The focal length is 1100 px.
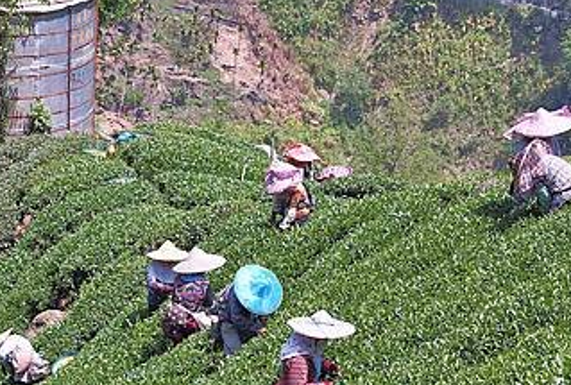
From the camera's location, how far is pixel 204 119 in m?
79.0

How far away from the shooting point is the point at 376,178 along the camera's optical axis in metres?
20.9

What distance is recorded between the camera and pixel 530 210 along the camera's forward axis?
1362 centimetres

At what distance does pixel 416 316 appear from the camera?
476 inches

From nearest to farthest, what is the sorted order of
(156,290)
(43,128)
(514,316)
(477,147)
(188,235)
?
(514,316)
(156,290)
(188,235)
(43,128)
(477,147)

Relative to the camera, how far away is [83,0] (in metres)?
29.4

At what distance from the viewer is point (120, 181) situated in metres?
23.8

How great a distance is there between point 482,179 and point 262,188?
700cm

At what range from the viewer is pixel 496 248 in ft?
42.9

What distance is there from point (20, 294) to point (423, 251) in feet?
27.6

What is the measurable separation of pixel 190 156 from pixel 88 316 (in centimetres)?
858

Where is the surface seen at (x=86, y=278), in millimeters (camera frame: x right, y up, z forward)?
(-3519, -1521, 19387)

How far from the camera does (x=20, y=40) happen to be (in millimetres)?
28475

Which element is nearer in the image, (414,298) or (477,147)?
(414,298)

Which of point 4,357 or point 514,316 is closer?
point 514,316

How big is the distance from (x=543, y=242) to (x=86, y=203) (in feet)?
40.4

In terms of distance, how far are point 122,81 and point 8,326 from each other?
59557 millimetres

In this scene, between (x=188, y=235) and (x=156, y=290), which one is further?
(x=188, y=235)

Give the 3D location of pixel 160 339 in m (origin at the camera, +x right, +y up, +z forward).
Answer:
(-1.70, -1.99, 14.86)

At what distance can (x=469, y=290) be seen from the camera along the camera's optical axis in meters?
12.2

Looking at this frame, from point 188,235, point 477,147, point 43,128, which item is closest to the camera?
point 188,235

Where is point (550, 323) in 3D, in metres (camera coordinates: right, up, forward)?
(2.58, -1.28, 10.86)

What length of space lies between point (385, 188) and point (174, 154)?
6996 mm
